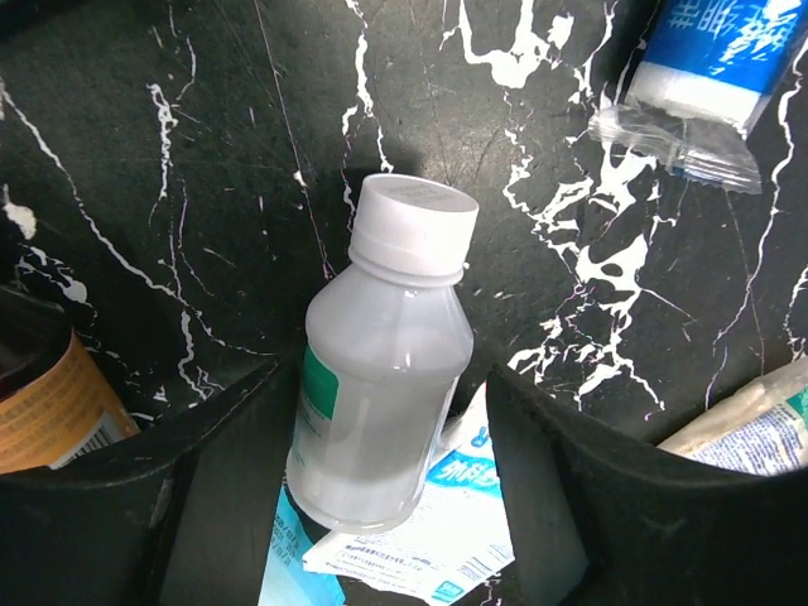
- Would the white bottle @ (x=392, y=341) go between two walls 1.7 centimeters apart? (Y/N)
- N
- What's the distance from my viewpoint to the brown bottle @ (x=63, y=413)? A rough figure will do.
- 11 centimeters
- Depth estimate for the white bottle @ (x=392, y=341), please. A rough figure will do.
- 12 centimeters
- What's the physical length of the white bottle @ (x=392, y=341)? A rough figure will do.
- 10 centimeters
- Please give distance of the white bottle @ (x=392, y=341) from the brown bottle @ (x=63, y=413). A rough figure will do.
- 8 centimeters
